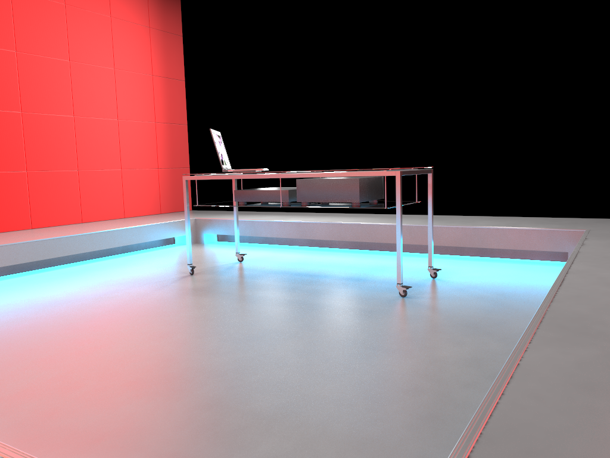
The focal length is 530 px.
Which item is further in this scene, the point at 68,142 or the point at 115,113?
the point at 115,113

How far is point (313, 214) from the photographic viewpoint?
17.2 ft

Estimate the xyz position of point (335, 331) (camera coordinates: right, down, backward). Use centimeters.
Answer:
(13, 44, -228)

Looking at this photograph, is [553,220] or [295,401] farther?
[553,220]

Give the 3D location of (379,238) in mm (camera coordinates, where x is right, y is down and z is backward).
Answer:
(589, 73, -4196)

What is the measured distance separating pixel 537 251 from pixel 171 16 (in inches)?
180

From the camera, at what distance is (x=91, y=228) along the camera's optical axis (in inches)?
179

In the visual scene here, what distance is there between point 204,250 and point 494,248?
8.09ft

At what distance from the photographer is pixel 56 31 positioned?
474 centimetres

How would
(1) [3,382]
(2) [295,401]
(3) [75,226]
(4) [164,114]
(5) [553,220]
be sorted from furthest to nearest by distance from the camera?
(4) [164,114], (3) [75,226], (5) [553,220], (1) [3,382], (2) [295,401]

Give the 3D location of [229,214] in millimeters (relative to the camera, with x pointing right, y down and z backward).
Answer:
(-786, -145, -5469)

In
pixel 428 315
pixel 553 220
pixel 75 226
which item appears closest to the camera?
pixel 428 315

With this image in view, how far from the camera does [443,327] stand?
2.30 meters

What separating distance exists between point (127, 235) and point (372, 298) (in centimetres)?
253

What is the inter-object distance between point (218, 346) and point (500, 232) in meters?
2.38

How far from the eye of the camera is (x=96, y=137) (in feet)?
16.8

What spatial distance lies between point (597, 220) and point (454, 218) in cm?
105

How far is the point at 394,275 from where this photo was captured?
342cm

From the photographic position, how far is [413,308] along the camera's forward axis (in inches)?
103

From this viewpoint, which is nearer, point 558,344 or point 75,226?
point 558,344

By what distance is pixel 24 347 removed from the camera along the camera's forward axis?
219 centimetres

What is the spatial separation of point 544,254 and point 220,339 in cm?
259

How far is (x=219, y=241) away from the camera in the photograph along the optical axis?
17.4 ft
